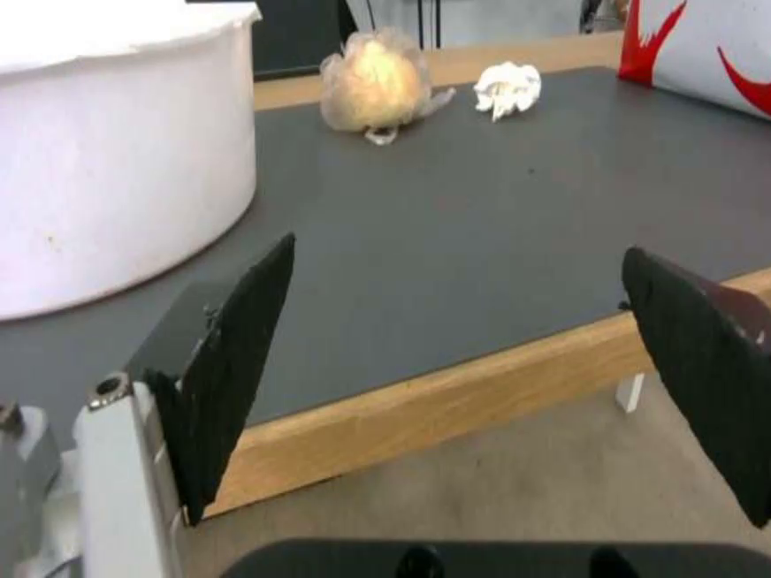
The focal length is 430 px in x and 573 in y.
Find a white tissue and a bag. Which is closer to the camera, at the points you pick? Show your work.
White tissue: at (508, 86), depth: about 40.3 cm
Bag: at (738, 24), depth: about 35.6 cm
Compare the depths: 35.6 < 40.3
Closer: bag
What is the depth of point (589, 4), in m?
2.248
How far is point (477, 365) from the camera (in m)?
0.166
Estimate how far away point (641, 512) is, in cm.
91.0
